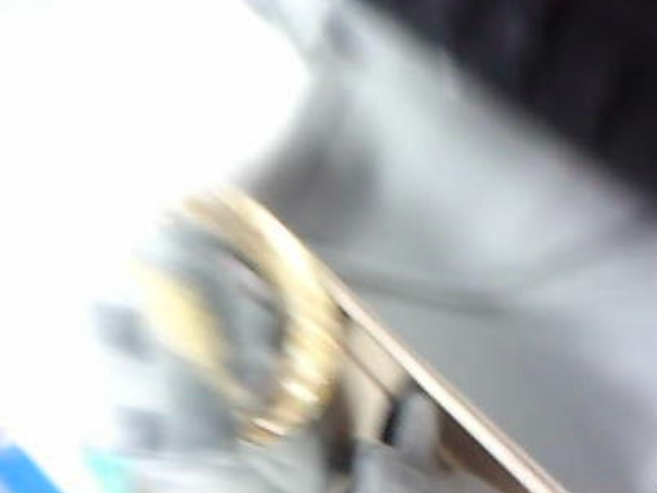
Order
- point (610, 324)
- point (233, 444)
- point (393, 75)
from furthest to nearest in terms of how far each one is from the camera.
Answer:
point (393, 75)
point (610, 324)
point (233, 444)

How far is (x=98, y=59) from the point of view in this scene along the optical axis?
29.7cm

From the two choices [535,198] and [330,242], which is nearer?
[535,198]

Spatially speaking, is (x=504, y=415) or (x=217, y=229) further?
(x=504, y=415)

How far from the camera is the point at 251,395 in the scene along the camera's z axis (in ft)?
0.644

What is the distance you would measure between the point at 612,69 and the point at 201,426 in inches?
5.40

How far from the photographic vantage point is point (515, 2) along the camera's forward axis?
0.198m

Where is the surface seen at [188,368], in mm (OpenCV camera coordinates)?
(-34, 29, 179)

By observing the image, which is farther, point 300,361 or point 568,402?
point 568,402

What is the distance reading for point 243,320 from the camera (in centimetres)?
18.9

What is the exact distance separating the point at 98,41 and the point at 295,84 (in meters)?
0.091

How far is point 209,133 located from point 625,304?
0.511 feet

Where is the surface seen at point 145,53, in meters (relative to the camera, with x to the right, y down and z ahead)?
(-0.071, -0.075, 0.287)

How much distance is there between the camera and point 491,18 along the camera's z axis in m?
0.201

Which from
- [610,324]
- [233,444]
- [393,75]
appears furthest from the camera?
[393,75]

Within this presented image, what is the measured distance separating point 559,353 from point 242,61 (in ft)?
0.490

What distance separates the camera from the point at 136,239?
179mm

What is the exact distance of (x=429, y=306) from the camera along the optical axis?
0.818 feet

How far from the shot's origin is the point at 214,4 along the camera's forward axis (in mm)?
273

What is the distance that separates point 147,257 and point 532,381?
13.0 centimetres

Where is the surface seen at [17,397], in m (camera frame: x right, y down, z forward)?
(-0.136, 0.066, 0.325)

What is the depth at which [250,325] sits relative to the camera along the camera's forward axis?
7.53 inches
